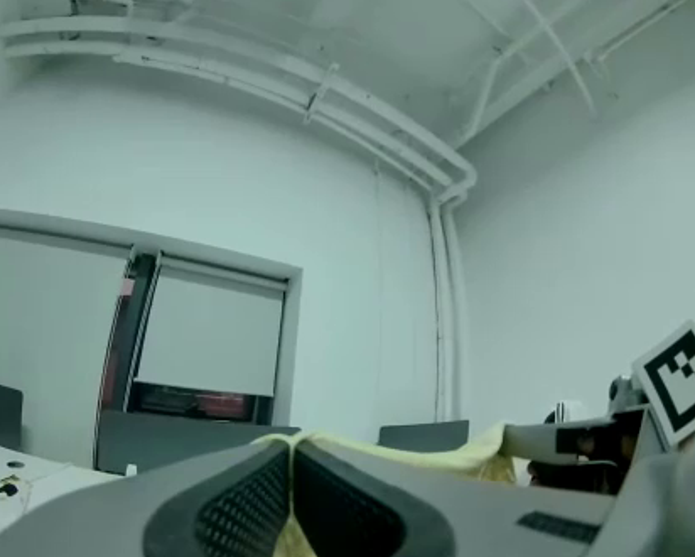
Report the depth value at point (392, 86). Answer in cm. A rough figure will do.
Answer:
204
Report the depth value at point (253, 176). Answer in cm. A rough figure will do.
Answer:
133
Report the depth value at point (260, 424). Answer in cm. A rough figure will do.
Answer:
112
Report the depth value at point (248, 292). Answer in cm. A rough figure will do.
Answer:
128
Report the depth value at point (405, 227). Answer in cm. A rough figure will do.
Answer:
193
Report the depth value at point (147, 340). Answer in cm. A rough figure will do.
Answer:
91
